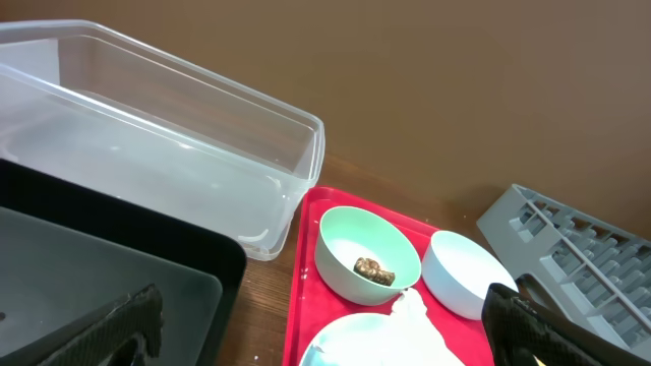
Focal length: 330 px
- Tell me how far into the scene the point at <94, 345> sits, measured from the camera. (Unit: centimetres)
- Approximately 6.8 cm
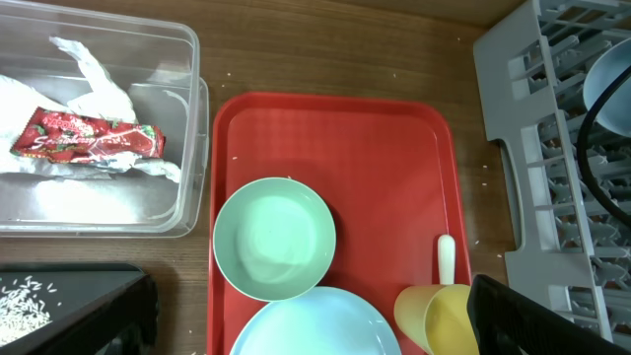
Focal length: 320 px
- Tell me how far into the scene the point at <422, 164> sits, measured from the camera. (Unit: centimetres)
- Approximately 41.6 cm
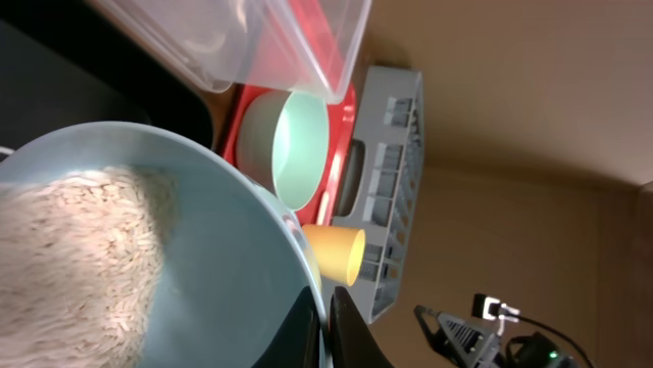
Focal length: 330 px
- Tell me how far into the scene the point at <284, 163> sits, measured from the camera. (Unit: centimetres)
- Approximately 36.3 cm
